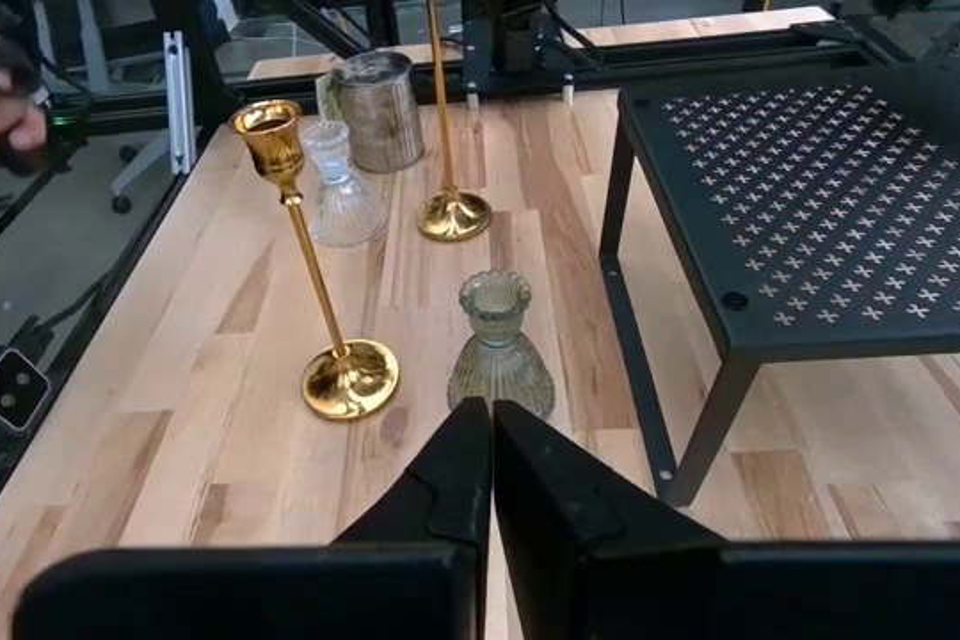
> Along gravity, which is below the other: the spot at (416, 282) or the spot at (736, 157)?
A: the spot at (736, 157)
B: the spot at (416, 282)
B
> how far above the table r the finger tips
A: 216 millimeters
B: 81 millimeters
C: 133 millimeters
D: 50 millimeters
A
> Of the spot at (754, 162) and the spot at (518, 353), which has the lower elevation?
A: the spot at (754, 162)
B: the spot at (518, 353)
B
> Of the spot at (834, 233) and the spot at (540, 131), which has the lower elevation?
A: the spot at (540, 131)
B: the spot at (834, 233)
A
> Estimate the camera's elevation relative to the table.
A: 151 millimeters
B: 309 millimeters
B
